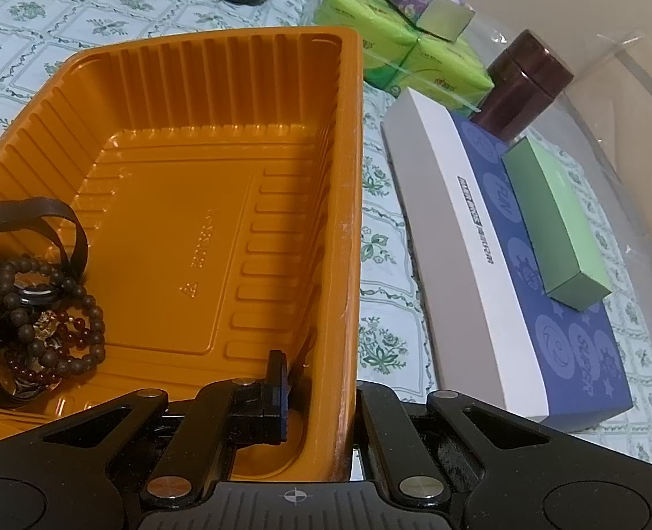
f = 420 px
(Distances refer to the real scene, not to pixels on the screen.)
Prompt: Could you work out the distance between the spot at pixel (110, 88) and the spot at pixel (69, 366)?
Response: roughly 198 mm

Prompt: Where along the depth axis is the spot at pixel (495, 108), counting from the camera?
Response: roughly 574 mm

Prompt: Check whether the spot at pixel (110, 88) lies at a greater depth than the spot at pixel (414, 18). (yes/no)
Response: no

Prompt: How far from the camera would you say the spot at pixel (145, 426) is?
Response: roughly 67 mm

